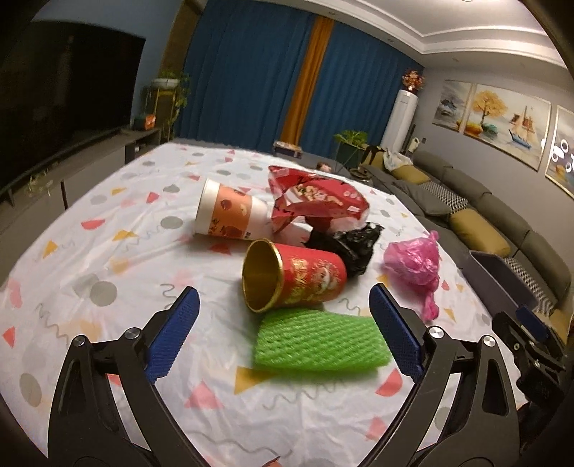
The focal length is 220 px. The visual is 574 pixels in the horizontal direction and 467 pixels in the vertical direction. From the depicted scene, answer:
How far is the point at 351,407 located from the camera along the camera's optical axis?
0.129m

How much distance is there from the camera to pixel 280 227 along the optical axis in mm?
286

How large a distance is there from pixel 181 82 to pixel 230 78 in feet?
3.457

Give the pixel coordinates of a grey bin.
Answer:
(502, 277)

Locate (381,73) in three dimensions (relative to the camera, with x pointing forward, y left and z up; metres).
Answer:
(2.544, -1.524, 2.445)

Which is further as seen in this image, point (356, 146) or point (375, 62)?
point (375, 62)

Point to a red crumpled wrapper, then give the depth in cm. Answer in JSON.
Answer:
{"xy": [316, 198], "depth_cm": 25.4}

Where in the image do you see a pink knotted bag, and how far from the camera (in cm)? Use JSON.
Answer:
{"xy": [416, 262], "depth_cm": 26.3}

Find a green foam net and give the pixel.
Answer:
(319, 341)

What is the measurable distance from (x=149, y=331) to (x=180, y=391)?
9.2 cm

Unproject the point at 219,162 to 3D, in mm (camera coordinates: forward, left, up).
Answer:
(501, 159, 161)

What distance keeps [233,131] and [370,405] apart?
10.928 ft

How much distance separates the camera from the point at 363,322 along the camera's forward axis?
178 millimetres

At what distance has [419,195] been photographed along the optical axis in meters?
1.778

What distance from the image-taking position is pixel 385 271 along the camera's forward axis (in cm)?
30.6

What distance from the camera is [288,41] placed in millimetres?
2265

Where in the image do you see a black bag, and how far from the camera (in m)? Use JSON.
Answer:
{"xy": [344, 244], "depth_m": 0.237}

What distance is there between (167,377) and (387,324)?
15.3 cm

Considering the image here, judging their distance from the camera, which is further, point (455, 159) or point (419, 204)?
point (455, 159)

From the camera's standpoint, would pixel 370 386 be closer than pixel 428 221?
Yes

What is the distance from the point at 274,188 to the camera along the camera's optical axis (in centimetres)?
28.8

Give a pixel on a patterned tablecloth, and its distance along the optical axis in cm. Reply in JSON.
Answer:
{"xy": [108, 230], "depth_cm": 21.3}

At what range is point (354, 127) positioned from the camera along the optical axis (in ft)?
9.977
